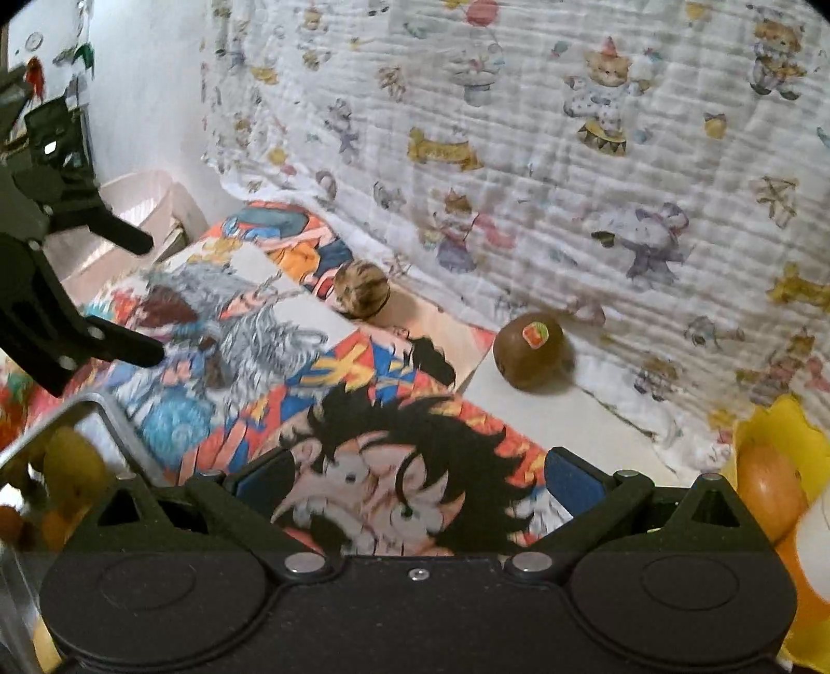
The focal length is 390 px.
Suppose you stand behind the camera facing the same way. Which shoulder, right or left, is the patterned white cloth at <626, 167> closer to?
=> Right.
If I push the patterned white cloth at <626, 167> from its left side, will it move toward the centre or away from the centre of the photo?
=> Away from the centre.
